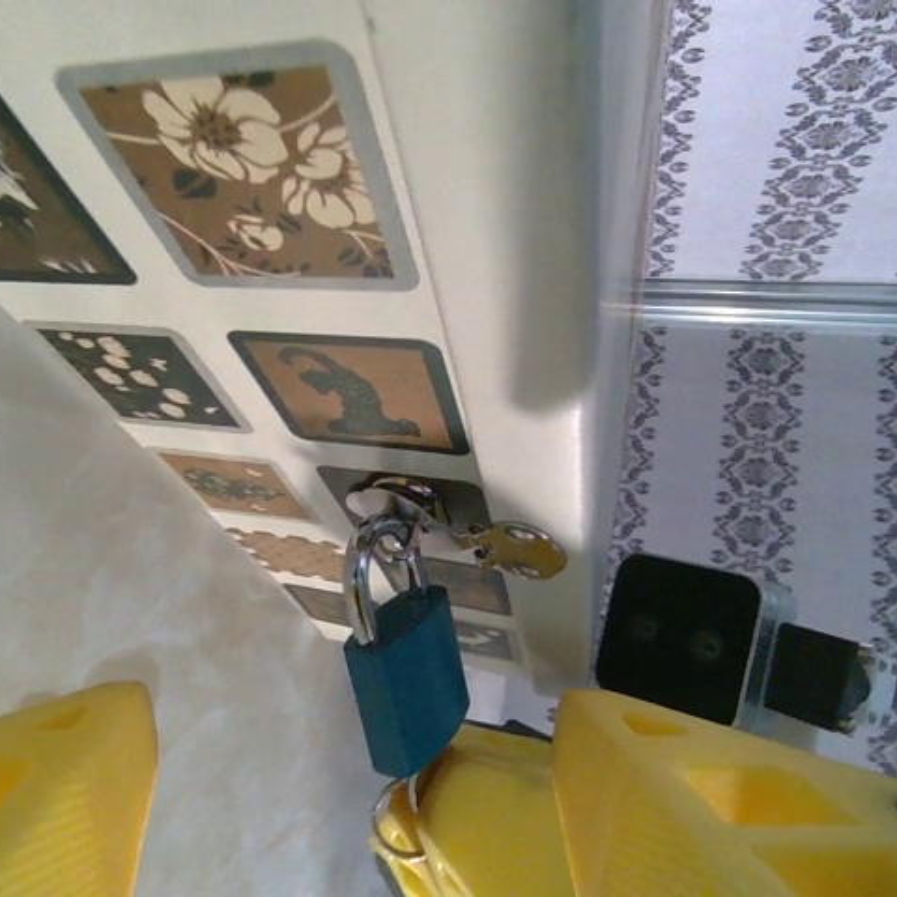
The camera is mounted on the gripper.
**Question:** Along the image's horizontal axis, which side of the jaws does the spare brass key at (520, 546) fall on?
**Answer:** Right.

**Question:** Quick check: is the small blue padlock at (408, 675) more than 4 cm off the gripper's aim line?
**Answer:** No.

